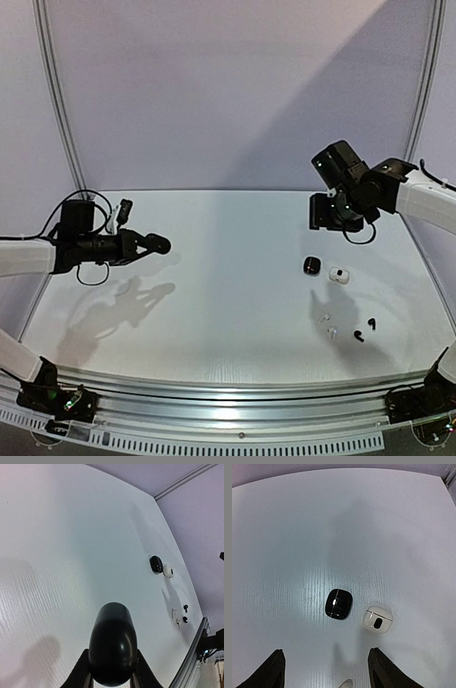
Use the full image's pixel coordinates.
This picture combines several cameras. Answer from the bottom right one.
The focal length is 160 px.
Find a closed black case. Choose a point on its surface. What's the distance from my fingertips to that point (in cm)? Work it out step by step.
Where the fingertips would meet: at (326, 657), depth ≈ 9.3 cm
Closed black case: at (339, 603), depth ≈ 27.3 cm
Ahead = object depth - fingertip depth = 27.3 - 9.3 = 18.0 cm
Right of the fingertips ≈ 2.5 cm
Down from the fingertips ≈ -0.5 cm
Total distance = sqrt(ahead^2 + right^2 + down^2) = sqrt(18.0^2 + 2.5^2 + (-0.5)^2) = 18.2 cm
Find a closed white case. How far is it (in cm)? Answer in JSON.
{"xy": [377, 618], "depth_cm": 25.9}
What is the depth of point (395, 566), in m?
0.302
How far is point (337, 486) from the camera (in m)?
0.368
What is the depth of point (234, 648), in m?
0.289
